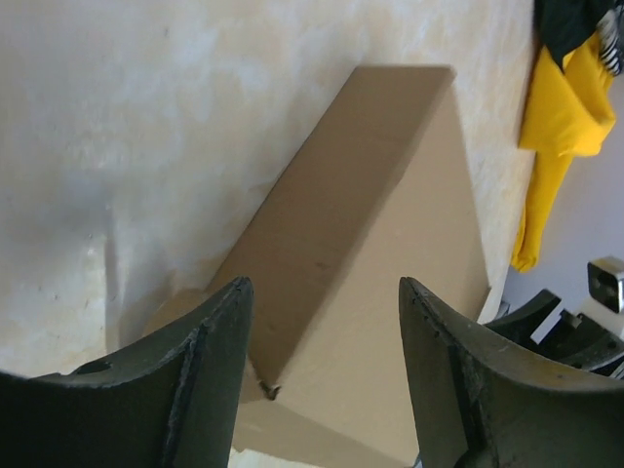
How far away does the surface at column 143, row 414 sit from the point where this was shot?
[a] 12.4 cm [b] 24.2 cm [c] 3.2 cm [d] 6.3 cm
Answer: d
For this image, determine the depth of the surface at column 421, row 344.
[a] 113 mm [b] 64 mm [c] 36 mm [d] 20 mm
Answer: a
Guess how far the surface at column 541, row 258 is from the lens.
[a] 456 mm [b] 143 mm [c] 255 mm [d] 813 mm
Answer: d
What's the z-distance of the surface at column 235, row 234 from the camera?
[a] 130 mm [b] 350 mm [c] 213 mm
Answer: c
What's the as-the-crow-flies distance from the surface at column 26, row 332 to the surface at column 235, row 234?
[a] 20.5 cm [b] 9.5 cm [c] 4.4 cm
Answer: b
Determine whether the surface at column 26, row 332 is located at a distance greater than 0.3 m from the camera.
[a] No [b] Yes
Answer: a
